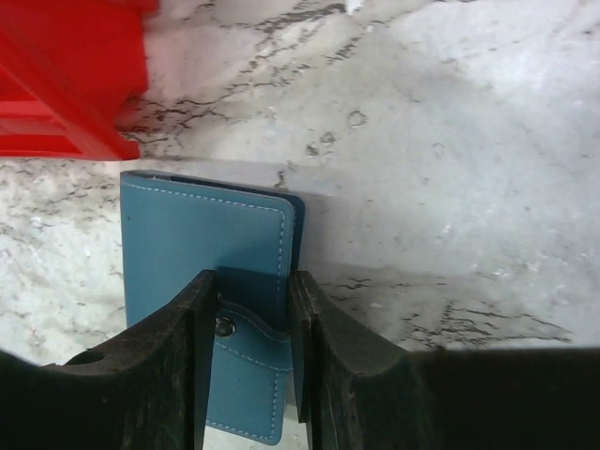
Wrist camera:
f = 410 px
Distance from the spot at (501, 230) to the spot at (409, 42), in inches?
2.6
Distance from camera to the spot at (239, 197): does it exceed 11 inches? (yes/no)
no
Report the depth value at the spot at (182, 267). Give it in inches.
6.1
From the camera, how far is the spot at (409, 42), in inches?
5.1
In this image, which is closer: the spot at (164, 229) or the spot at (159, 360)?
spot at (159, 360)
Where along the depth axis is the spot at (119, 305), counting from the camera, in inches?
7.6
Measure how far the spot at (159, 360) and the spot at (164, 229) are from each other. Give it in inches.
3.5
